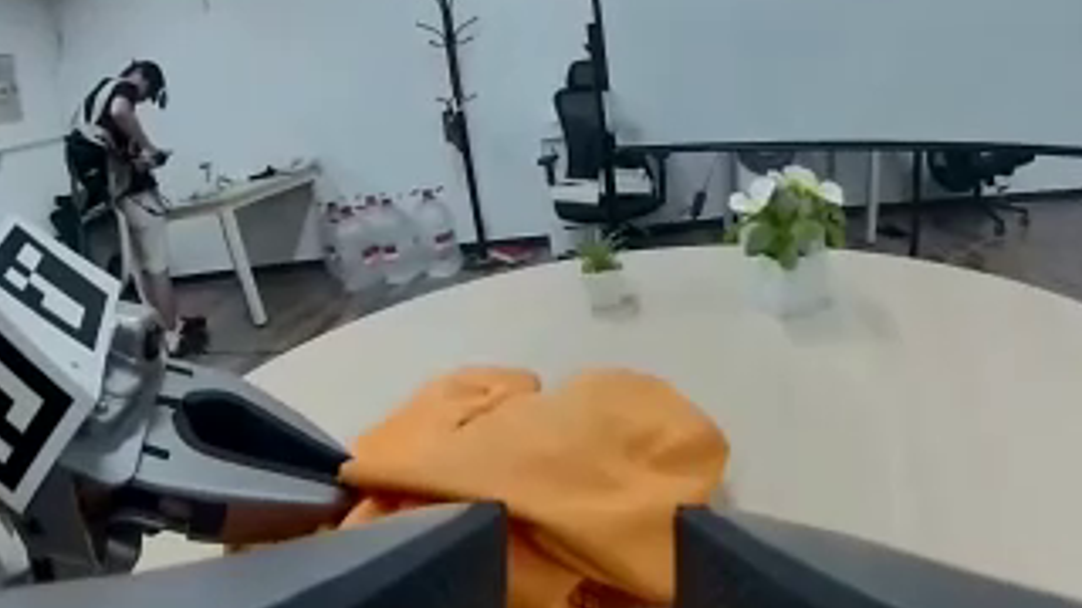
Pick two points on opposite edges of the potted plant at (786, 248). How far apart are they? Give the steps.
Actual size ≈ 14.1 cm
Edge pixels: (786, 170), (786, 312)
Size in the image = 312 - 170 = 142 px
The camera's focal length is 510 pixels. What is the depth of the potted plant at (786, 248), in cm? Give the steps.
Depth = focal length · actual size / size in the image = 510 · 14.1 / 142 = 50.6 cm
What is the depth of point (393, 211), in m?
3.007
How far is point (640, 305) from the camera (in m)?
0.597
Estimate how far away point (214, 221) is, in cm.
331.8
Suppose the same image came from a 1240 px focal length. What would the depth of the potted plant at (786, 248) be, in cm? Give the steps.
Depth = focal length · actual size / size in the image = 1240 · 14.1 / 142 = 123.1 cm
